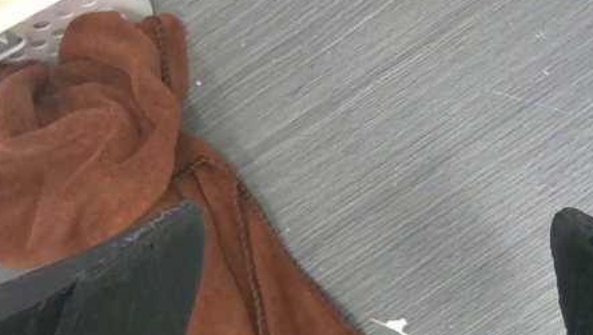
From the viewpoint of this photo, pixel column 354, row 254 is 332 mm away.
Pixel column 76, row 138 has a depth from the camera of 308 mm.
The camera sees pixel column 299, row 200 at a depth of 344 mm.
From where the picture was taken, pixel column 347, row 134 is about 340 mm away.
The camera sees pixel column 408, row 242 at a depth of 324 mm.
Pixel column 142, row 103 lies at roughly 321 mm from the camera.
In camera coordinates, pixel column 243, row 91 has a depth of 361 mm.
